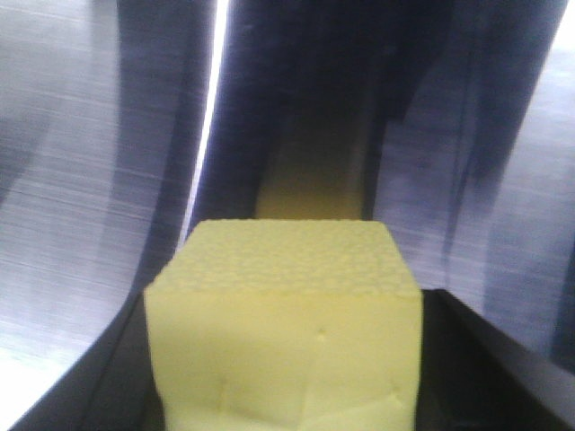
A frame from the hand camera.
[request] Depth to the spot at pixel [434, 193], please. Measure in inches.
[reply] It's 6.1 inches away.
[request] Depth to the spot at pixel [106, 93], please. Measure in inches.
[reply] It's 6.4 inches away.
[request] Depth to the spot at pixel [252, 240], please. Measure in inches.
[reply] It's 3.7 inches away.
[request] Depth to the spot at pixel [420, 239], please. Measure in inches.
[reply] It's 6.3 inches away.
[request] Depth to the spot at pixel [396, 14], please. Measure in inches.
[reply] It's 5.7 inches away.
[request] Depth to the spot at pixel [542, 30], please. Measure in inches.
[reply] It's 5.6 inches away.
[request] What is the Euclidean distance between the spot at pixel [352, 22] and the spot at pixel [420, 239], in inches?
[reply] Around 3.1 inches.
